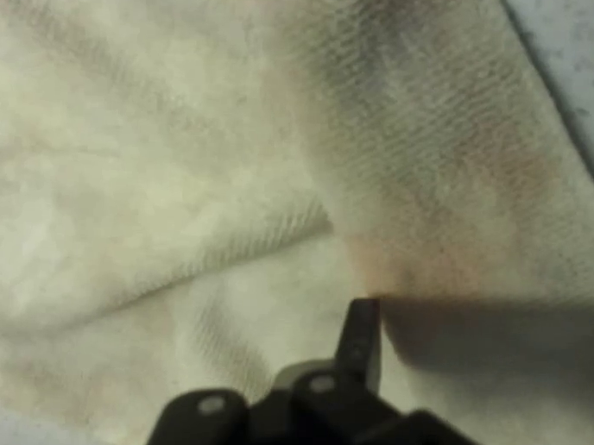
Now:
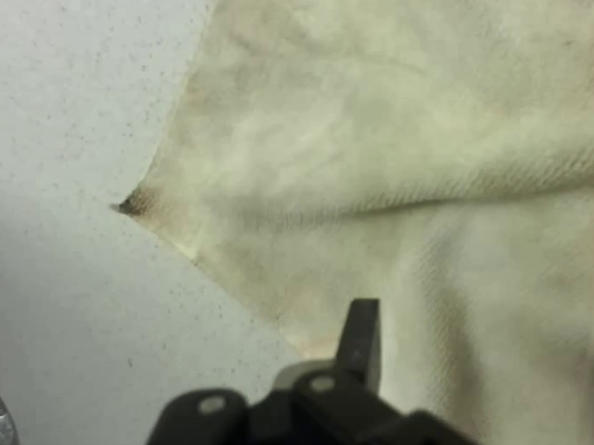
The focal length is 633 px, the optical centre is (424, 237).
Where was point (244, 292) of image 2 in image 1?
[44, 407]
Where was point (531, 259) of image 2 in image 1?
[301, 302]
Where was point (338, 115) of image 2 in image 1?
[54, 214]
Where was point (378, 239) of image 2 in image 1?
[152, 320]
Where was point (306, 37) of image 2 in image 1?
out of view
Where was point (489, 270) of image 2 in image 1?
[267, 322]
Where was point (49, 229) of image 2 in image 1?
out of view
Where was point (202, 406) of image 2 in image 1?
on the gripper
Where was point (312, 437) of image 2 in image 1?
on the gripper
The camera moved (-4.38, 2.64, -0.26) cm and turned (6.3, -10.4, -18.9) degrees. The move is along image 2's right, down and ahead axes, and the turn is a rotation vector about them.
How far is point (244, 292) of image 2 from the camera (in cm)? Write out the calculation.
In image 1: (44, 407)
Lens distortion: small
With the camera's turn undone = (44, 407) rotated by (-6.3, 10.4, 18.9) degrees = (136, 356)
Parallax in x = 136 − 244 = -108 px
Pixels from centre = 136 − 424 = -288 px
Depth = (focal length × move right − pixels from centre × move ahead) / parallax = (633 × (-4.38) − (-288) × (-0.26)) / (-108) = (-2772.54 − 74.88) / (-108) = -2847.42 / (-108) = 26.4 cm
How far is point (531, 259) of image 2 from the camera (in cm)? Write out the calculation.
In image 1: (301, 302)
Lens distortion: small
With the camera's turn undone = (301, 302) rotated by (-6.3, 10.4, 18.9) degrees = (389, 346)
Parallax in x = 389 − 531 = -142 px
Pixels from centre = 389 − 424 = -35 px
Depth = (focal length × move right − pixels from centre × move ahead) / parallax = (633 × (-4.38) − (-35) × (-0.26)) / (-142) = (-2772.54 − 9.1) / (-142) = -2781.64 / (-142) = 19.6 cm
